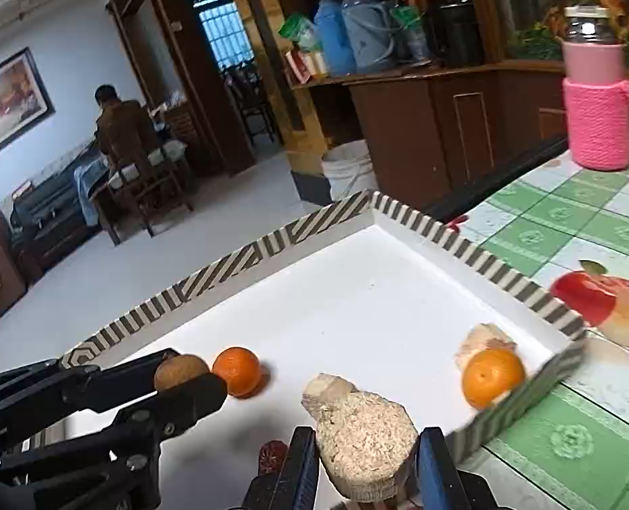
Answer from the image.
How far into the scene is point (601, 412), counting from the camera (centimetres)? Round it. 17
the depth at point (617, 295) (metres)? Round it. 0.23
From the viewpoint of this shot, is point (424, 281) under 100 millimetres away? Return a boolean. False
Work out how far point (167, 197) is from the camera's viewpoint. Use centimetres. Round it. 333
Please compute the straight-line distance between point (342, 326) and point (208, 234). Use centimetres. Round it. 251
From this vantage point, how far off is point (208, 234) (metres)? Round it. 2.68
